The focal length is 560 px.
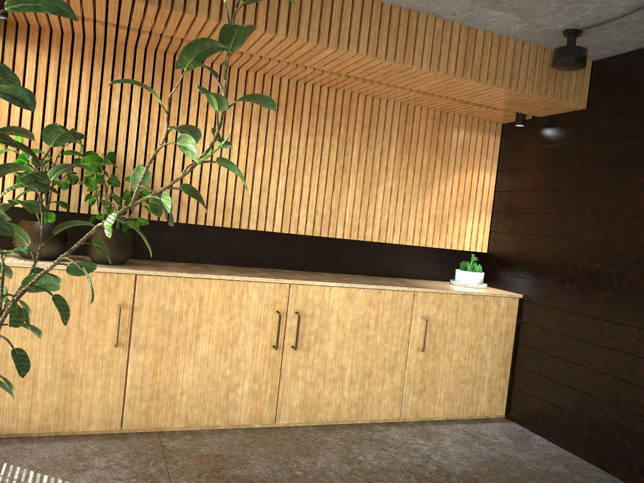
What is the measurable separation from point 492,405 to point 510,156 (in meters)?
2.60

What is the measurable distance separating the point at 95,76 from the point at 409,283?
336 centimetres

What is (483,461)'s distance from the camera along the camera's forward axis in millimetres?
4498

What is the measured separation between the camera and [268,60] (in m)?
4.64

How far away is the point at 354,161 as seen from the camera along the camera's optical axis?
5.49m

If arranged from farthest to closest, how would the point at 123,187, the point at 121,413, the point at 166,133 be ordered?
the point at 123,187 → the point at 121,413 → the point at 166,133

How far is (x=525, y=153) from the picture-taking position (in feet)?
18.9

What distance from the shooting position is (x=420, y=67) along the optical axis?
439cm

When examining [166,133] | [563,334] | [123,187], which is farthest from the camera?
[563,334]

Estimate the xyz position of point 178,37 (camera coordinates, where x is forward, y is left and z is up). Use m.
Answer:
(4.25, 1.09, 1.55)

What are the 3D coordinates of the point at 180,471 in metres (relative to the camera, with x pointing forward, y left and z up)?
(3.78, 0.96, -1.56)

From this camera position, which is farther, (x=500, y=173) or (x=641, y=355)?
(x=500, y=173)

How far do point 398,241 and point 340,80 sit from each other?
1.73 m

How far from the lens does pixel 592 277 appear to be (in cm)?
485

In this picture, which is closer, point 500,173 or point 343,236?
point 343,236

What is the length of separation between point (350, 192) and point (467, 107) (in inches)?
56.9

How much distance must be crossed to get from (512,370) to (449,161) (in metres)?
2.24

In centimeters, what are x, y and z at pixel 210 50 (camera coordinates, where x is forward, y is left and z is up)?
(234, 47, 80)

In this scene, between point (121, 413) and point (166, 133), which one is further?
point (121, 413)

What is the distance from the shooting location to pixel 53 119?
4660mm

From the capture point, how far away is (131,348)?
425 cm

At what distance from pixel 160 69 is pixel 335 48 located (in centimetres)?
161

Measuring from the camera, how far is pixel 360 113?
5474 mm
